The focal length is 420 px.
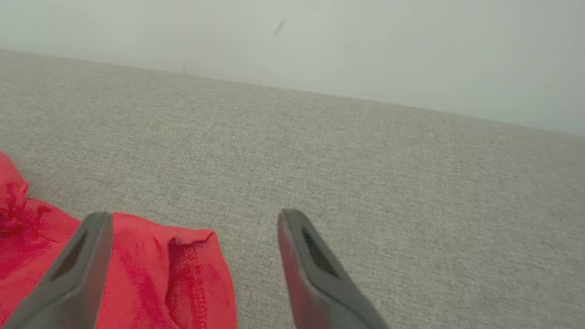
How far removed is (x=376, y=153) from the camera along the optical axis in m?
0.282

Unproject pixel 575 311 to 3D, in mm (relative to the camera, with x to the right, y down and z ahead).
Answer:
(124, 66, 198)

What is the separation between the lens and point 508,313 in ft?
0.629

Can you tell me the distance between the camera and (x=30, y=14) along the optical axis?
517 mm

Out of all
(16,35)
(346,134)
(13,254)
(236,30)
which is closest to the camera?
(13,254)

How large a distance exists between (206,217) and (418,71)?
13.81 inches

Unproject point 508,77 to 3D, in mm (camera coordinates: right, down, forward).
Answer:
(216, -87, 475)

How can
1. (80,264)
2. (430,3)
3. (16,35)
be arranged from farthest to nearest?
(16,35) > (430,3) > (80,264)

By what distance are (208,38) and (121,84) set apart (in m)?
0.191

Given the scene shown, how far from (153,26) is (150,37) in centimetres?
1.5

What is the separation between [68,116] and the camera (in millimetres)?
276

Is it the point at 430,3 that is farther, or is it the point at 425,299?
the point at 430,3

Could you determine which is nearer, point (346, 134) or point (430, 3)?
point (346, 134)

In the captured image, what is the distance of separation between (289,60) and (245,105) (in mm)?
192

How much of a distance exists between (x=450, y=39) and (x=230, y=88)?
0.796 ft

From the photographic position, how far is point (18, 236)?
17.2cm

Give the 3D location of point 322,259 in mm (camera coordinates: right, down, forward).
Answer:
(7, 21, 95)

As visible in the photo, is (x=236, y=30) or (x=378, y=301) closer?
(x=378, y=301)

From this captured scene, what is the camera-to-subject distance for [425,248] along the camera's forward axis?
0.709ft

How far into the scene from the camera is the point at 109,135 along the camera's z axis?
26.0 cm

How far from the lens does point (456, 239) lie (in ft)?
0.733

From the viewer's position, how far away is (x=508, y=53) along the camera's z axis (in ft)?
1.523

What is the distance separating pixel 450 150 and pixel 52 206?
25.0 centimetres
